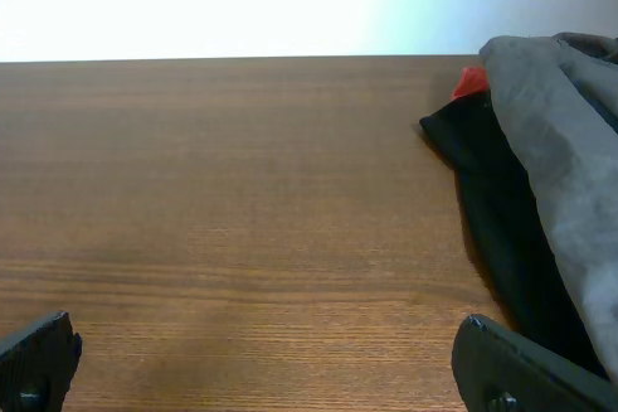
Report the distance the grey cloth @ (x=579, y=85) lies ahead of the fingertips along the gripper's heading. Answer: 26.3 cm
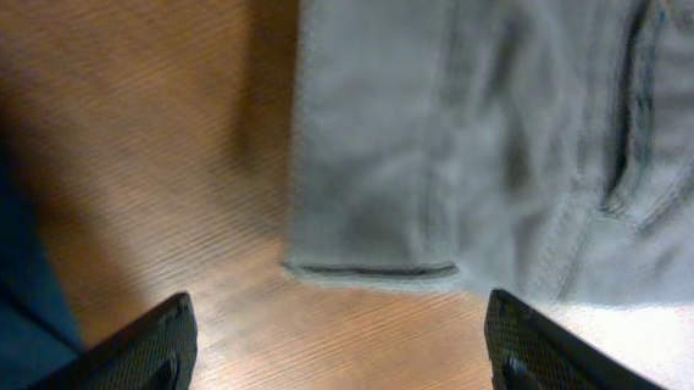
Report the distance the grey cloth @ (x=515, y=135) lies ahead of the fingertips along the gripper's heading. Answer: 4.6 cm
